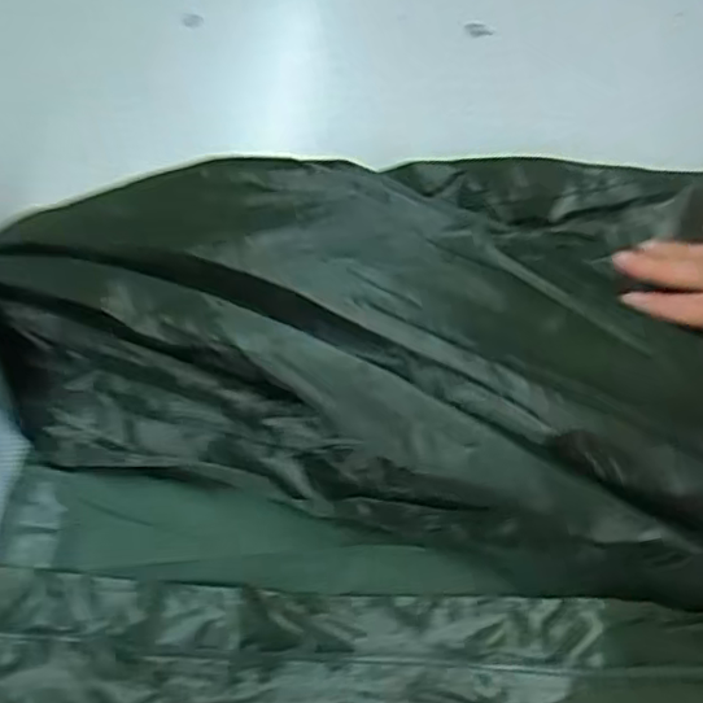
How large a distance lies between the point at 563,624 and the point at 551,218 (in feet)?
0.778

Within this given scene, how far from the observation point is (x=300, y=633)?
40.5cm

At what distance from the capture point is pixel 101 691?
40.6 centimetres

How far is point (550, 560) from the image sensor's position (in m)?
0.417

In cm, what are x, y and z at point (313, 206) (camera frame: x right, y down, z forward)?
(-2.2, -8.2, 42.4)

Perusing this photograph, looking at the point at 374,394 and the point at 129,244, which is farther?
the point at 129,244

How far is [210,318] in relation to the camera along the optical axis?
391 millimetres

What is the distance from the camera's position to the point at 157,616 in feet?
1.336

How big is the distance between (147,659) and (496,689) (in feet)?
0.603

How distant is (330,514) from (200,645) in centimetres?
9.7

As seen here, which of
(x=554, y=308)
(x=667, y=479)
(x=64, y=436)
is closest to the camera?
(x=667, y=479)

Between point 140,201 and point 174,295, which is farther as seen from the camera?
point 140,201

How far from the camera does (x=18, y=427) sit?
43.7cm

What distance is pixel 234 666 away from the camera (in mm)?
404

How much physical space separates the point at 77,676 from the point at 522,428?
271 millimetres

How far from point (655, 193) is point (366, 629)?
12.12 inches

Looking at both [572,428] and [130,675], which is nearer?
[572,428]

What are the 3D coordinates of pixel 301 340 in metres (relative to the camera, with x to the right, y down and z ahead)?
(-0.025, -0.006, 0.383)

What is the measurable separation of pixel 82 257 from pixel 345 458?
0.190 metres

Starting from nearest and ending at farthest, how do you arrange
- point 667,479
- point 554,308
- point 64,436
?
1. point 667,479
2. point 554,308
3. point 64,436

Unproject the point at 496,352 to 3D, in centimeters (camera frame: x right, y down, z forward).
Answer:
(7.2, 0.0, 37.4)

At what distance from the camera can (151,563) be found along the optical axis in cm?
41.9

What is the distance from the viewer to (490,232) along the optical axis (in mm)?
419
